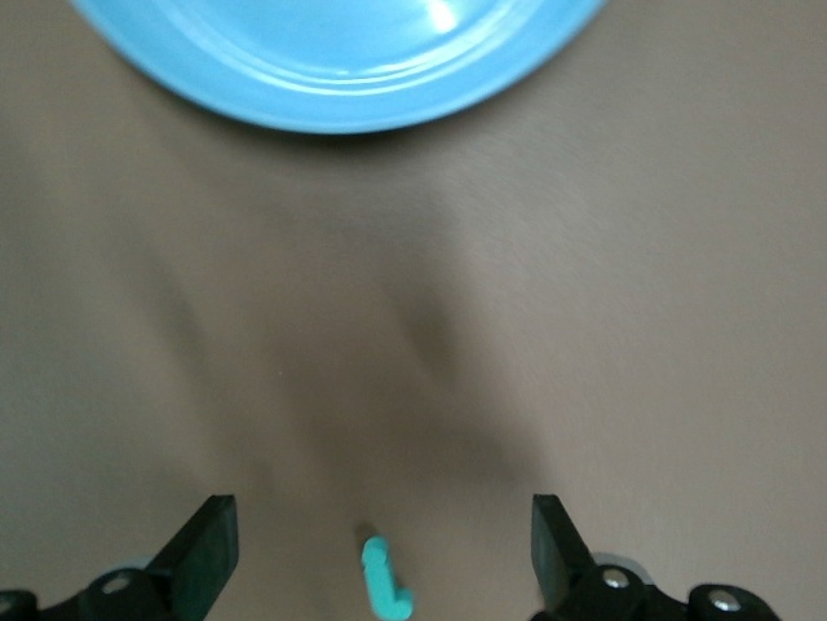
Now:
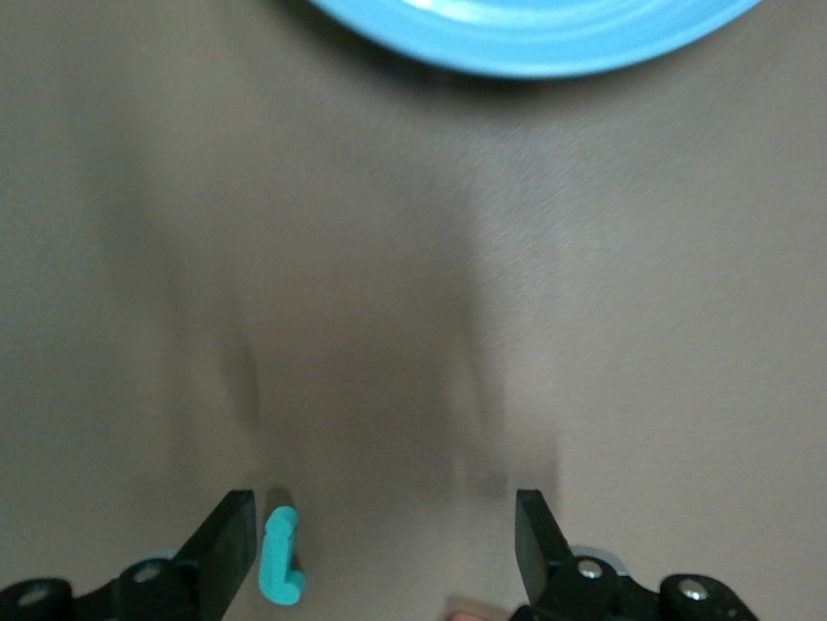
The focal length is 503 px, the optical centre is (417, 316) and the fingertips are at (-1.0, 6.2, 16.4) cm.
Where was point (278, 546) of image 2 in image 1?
[379, 572]
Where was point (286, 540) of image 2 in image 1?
[383, 565]
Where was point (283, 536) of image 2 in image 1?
[380, 562]
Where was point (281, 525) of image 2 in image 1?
[375, 555]
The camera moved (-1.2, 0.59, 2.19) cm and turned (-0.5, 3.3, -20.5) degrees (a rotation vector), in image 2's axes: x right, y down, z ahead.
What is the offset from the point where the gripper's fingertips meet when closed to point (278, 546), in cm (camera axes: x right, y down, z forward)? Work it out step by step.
Match in image 1: (379, 572)
Lens distortion: small
With the camera's turn undone = (379, 572) rotated by (0.5, -3.3, 20.5) degrees = (263, 535)
Parallax in x = 263 - 278 = -15 px
Pixels from centre = 263 - 417 = -154 px
Depth = (focal length × move right - pixels from centre × move ahead) / parallax = (503 × (-1.2) - (-154) × 2.19) / (-15) = (-603.6 - (-337.26)) / (-15) = -266.34 / (-15) = 17.8 cm
Right of the camera = (x - centre x) × depth / focal length = (278 - 417) × 17.8 / 503 = -4.9 cm
Down from the camera = (y - centre y) × depth / focal length = (546 - 316) × 17.8 / 503 = 8.1 cm
From the fingertips = (right, down, depth) - fingertips = (-4.9, 8.1, 17.8) - (-1.0, 6.2, 16.4) = (-3.9, 1.9, 1.4) cm
Would the fingertips close on that exact spot? no
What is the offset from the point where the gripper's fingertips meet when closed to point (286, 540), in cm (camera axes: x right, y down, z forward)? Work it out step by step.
Match in image 1: (383, 565)
Lens distortion: small
With the camera's turn undone = (383, 565) rotated by (0.5, -3.3, 20.5) degrees = (269, 529)
Parallax in x = 269 - 286 = -17 px
Pixels from centre = 269 - 417 = -148 px
Depth = (focal length × move right - pixels from centre × move ahead) / parallax = (503 × (-1.2) - (-148) × 2.19) / (-17) = (-603.6 - (-324.12)) / (-17) = -279.48 / (-17) = 16.4 cm
Right of the camera = (x - centre x) × depth / focal length = (286 - 417) × 16.4 / 503 = -4.3 cm
Down from the camera = (y - centre y) × depth / focal length = (540 - 316) × 16.4 / 503 = 7.3 cm
From the fingertips = (right, down, depth) - fingertips = (-4.3, 7.3, 16.4) - (-1.0, 6.2, 16.4) = (-3.3, 1.1, 0.0) cm
Would the fingertips close on that exact spot? maybe
